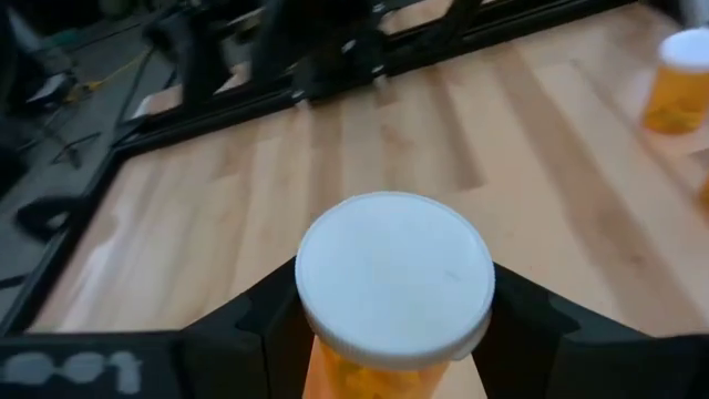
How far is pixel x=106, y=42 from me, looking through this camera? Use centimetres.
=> That's 406.1 centimetres.
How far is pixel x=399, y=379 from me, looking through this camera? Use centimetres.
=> That's 7.4 centimetres.
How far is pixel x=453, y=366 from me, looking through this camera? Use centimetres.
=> That's 23.3 centimetres.
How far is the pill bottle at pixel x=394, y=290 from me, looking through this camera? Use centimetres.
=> That's 7.6 centimetres.
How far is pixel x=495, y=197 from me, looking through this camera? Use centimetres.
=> That's 30.4 centimetres.
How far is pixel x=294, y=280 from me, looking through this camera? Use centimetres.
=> That's 8.2 centimetres.
